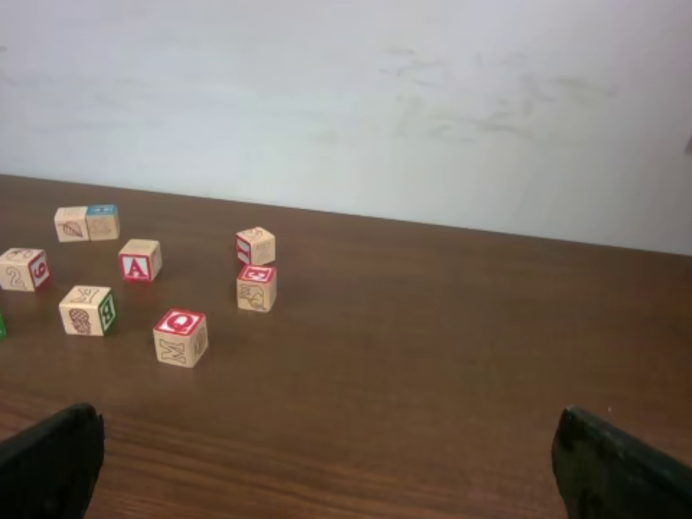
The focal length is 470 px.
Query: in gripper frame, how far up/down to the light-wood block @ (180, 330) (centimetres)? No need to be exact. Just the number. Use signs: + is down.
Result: 12
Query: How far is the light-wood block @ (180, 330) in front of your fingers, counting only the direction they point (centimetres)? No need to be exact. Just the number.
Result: 22
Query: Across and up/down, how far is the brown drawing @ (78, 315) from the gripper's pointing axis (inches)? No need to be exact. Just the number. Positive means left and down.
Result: 8, 5
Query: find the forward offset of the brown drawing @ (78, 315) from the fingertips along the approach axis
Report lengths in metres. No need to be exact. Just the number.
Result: 0.25
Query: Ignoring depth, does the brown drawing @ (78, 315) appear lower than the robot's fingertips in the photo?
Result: no
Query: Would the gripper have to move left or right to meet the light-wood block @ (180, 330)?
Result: left
